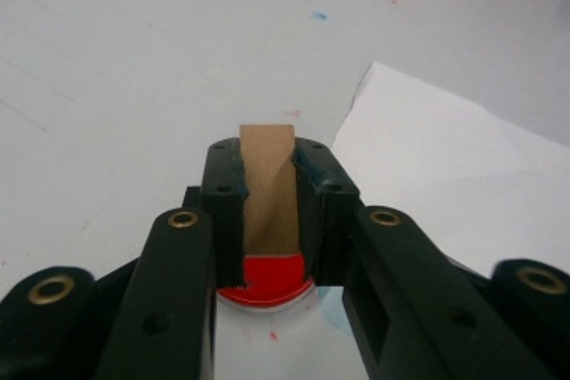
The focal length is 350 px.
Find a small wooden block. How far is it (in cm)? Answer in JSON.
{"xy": [266, 140], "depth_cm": 10.4}
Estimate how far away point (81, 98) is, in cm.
25.9
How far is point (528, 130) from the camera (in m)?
0.217
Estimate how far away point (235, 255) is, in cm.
8.4
